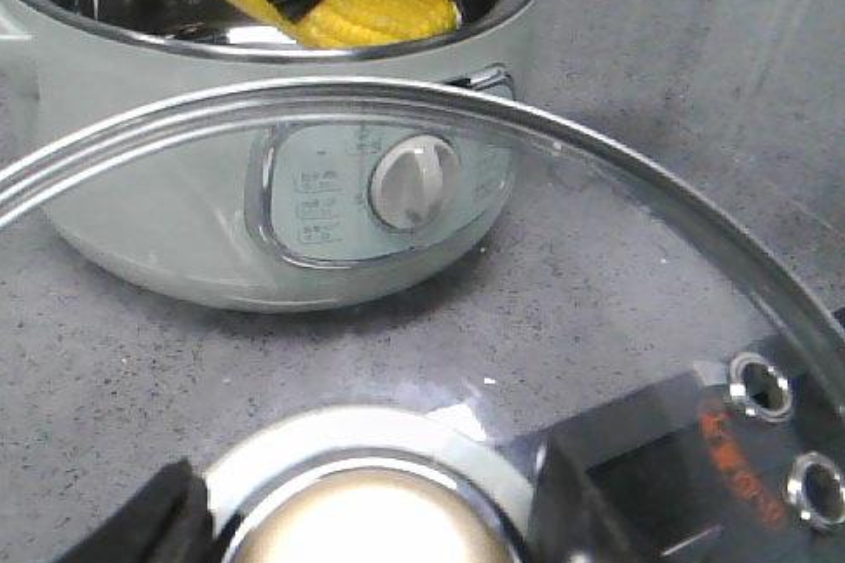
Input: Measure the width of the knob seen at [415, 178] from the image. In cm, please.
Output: 3.9cm.
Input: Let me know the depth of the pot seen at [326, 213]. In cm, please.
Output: 33.3cm.
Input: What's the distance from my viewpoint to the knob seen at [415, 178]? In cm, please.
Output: 32.9cm.
